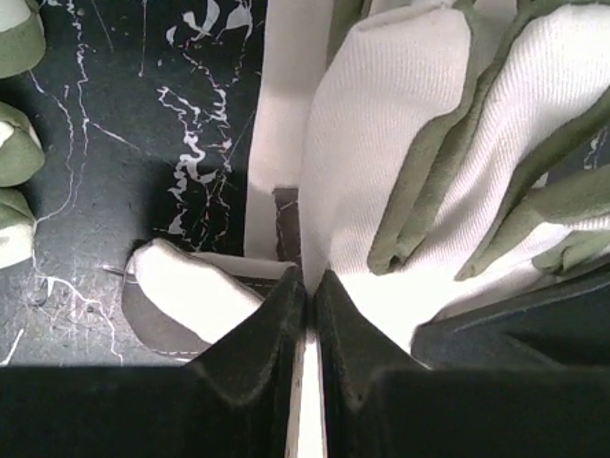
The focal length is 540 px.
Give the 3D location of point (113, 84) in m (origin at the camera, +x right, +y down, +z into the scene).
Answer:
(-0.066, -0.050, 0.185)

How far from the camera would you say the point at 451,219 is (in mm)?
156

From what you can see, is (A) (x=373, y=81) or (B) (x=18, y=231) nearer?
(A) (x=373, y=81)

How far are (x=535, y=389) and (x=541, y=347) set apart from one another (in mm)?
164

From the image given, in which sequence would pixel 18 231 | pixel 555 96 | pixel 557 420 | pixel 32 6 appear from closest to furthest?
pixel 557 420, pixel 555 96, pixel 32 6, pixel 18 231

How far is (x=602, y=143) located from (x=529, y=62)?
0.160 m

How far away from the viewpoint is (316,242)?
149 mm

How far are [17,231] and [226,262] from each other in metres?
0.074

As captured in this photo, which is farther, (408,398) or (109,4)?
(109,4)

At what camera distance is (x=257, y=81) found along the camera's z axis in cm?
19.8

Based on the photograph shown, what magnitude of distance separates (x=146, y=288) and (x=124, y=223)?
1.08 inches

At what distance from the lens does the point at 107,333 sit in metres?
0.222

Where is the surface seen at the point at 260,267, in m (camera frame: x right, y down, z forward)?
(-0.017, 0.015, 0.213)

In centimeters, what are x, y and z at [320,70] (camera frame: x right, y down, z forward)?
(0.6, -5.8, 19.7)

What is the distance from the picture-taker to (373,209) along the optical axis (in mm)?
147

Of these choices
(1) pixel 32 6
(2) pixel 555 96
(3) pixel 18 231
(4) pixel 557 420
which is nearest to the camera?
(4) pixel 557 420

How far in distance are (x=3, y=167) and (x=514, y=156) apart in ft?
0.515

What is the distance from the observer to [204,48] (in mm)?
188

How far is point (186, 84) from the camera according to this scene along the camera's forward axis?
0.192 metres

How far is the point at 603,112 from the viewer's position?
0.127 m

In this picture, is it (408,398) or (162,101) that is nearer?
(408,398)

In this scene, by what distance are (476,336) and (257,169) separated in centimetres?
10.1

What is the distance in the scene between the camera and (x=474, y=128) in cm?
13.5
